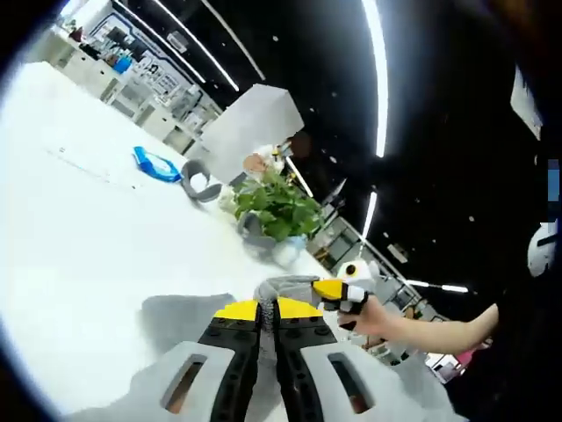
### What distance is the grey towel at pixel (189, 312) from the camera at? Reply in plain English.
Roughly 0.17 m from the viewpoint.

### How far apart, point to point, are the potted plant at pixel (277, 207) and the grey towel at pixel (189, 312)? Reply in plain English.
Close to 0.55 m.

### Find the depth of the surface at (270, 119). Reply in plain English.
Around 3.17 m.

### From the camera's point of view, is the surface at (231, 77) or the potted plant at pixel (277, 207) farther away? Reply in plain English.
The surface at (231, 77) lies farther out.

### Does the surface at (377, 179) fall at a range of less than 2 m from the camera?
no

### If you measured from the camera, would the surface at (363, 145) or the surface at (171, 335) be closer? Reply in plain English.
The surface at (171, 335), it seems.

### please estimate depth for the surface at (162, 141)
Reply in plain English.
About 2.08 m.

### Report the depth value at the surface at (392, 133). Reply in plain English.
Roughly 2.13 m from the viewpoint.

